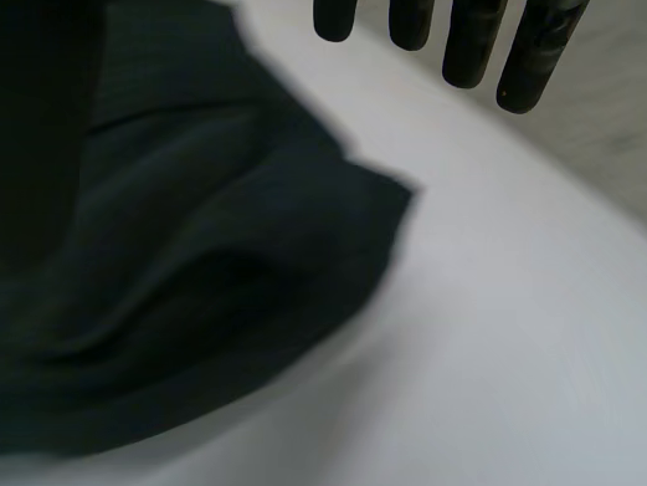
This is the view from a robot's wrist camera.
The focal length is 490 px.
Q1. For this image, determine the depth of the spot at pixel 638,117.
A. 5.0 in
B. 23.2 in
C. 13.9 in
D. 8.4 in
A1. B.

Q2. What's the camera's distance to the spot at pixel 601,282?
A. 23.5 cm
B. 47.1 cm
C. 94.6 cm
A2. B.

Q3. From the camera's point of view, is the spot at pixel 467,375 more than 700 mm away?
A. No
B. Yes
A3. A.

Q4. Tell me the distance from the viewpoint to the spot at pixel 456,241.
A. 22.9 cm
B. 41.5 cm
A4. B.

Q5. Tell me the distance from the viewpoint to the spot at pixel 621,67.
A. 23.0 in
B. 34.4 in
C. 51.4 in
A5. A.

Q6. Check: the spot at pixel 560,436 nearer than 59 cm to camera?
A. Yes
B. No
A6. A.

